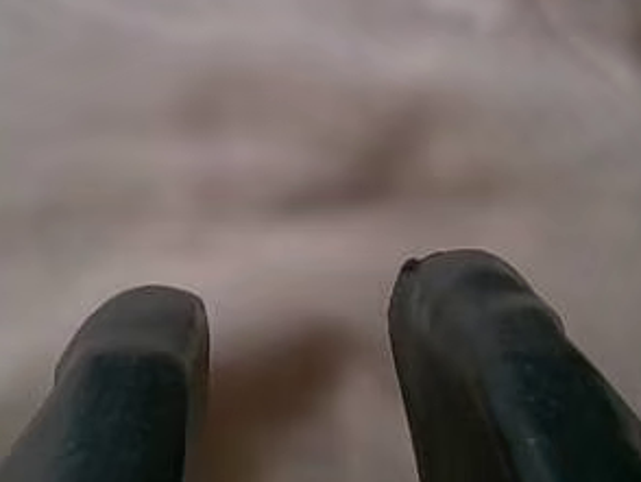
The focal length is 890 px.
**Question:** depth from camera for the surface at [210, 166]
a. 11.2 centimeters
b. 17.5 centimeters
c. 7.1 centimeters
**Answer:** b

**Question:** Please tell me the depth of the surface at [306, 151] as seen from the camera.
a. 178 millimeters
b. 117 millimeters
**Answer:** a

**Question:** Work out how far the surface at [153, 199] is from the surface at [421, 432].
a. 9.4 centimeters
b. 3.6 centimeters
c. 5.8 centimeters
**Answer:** a

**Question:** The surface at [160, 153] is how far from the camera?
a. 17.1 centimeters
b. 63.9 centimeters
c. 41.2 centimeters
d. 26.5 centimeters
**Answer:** a

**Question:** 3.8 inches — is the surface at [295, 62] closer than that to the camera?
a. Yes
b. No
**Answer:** b

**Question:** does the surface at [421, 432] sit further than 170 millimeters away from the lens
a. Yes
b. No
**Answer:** b

